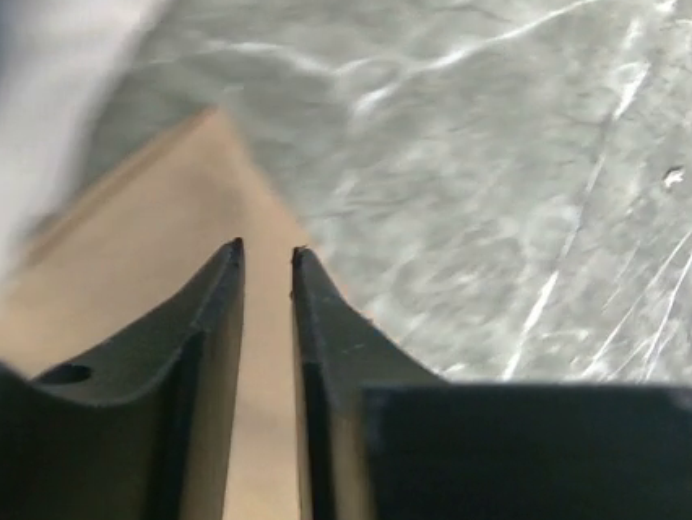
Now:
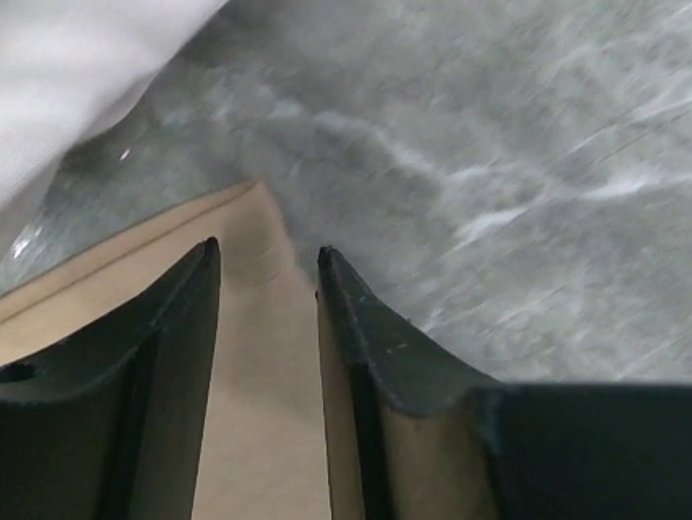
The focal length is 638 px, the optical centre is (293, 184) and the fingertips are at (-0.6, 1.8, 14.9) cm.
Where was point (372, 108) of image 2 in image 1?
[275, 32]
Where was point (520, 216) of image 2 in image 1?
[392, 90]
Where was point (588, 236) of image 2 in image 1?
[443, 94]
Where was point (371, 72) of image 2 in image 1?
[268, 6]
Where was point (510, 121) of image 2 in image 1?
[371, 22]
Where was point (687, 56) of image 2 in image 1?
out of view
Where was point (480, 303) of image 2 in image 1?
[376, 159]
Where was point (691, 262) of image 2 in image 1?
[512, 99]
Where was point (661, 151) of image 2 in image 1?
[476, 24]
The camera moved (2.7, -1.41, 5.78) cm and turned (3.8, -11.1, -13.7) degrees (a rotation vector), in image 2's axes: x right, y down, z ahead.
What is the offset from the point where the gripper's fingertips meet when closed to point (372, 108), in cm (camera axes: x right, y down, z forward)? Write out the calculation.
Match in image 1: (275, 32)
Lens distortion: small
Corrected for the turn = (275, 32) rotated by (-3.8, 11.1, 13.7) degrees = (430, 88)
Disparity in x = 430 − 372 = 58 px
Pixels from centre = 430 − 293 = 137 px
Depth = (focal length × move right − pixels from centre × move ahead) ÷ disparity = (638 × 2.7 − 137 × 5.78) ÷ 58 = (1722.6 − 791.86) ÷ 58 = 930.74 ÷ 58 = 16.0 cm
Right of the camera = (x − centre x) × depth ÷ focal length = (372 − 293) × 16.0 ÷ 638 = 2.0 cm
Down from the camera = (y − centre y) × depth ÷ focal length = (108 − 184) × 16.0 ÷ 638 = -1.9 cm
Offset = (right, down, depth) − fingertips = (2.0, -1.9, 16.0) − (-0.6, 1.8, 14.9) = (2.6, -3.7, 1.1) cm
Would the fingertips close on that exact spot? no
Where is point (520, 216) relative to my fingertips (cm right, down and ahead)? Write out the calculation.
Match in image 1: (392, 90)
Lens distortion: small
Corrected for the turn = (392, 90) rotated by (-3.8, 11.1, 13.7) degrees = (538, 171)
Disparity in y = 171 − 216 = -45 px
Pixels from centre = 171 − 184 = -13 px
Depth = (focal length × move down − pixels from centre × move ahead) ÷ disparity = (638 × (-1.41) − (-13) × 5.78) ÷ (-45) = (-899.58 − (-75.14)) ÷ (-45) = -824.44 ÷ (-45) = 18.3 cm
Right of the camera = (x − centre x) × depth ÷ focal length = (520 − 293) × 18.3 ÷ 638 = 6.5 cm
Down from the camera = (y − centre y) × depth ÷ focal length = (216 − 184) × 18.3 ÷ 638 = 0.9 cm
Offset = (right, down, depth) − fingertips = (6.5, 0.9, 18.3) − (-0.6, 1.8, 14.9) = (7.1, -0.9, 3.4) cm
Would the fingertips close on that exact spot? no
